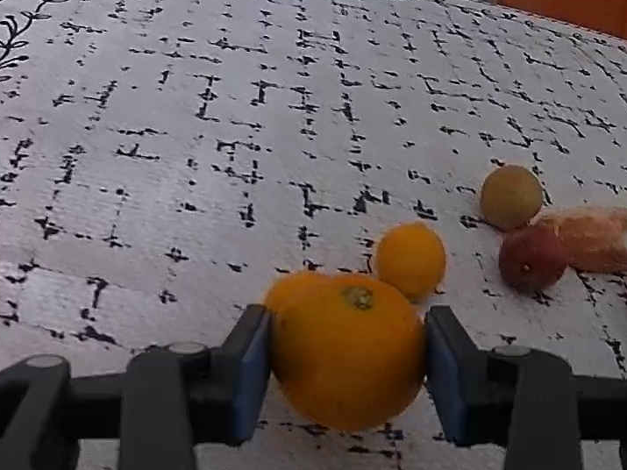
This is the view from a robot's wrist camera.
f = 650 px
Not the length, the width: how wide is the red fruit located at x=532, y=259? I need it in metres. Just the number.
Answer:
0.024
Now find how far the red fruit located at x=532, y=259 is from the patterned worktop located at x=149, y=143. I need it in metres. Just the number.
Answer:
0.150
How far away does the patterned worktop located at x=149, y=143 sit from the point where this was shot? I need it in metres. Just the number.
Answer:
0.245
